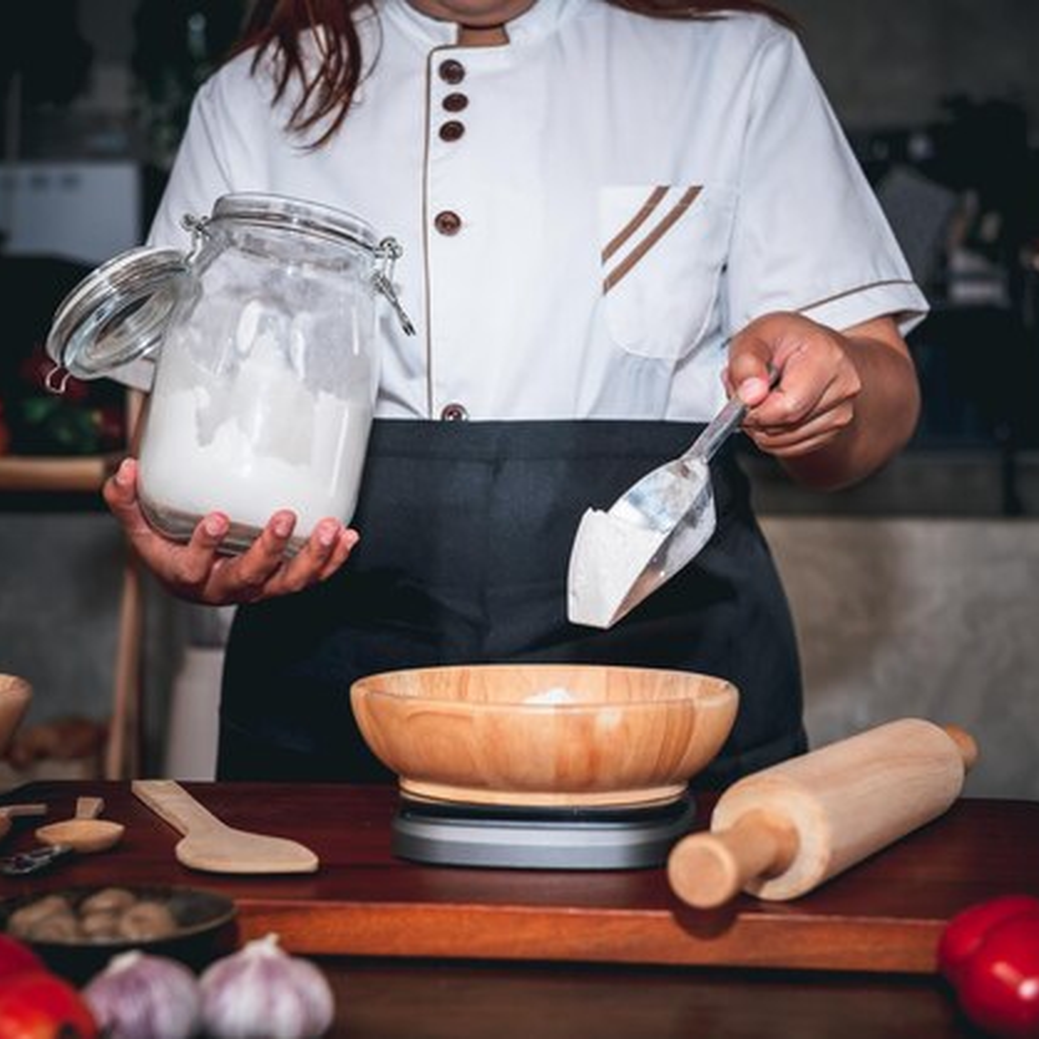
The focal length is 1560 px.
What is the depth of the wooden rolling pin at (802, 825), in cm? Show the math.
Opposite edges: (669, 888), (972, 737)
Physical size ≈ 19.2 cm
Size in pixels = sqrt((972 - 669)^2 + (888 - 737)^2) = 339 px
Depth = focal length * physical size / size in pixels = 1560 * 19.2 / 339 = 88.4 cm
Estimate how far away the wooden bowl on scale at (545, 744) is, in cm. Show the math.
Opposite edges: (352, 712), (735, 725)
Physical size ≈ 22.1 cm
Size in pixels = sqrt((735 - 352)^2 + (725 - 712)^2) = 383 px
Depth = focal length * physical size / size in pixels = 1560 * 22.1 / 383 = 90.0 cm
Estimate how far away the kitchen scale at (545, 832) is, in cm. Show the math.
Opposite edges: (392, 834), (691, 830)
Physical size ≈ 17.7 cm
Size in pixels = sqrt((691 - 392)^2 + (834 - 830)^2) = 299 px
Depth = focal length * physical size / size in pixels = 1560 * 17.7 / 299 = 92.3 cm
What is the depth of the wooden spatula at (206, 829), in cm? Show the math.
Opposite edges: (131, 783), (314, 873)
Physical size ≈ 12.2 cm
Size in pixels = sqrt((314 - 131)^2 + (873 - 783)^2) = 204 px
Depth = focal length * physical size / size in pixels = 1560 * 12.2 / 204 = 93.3 cm
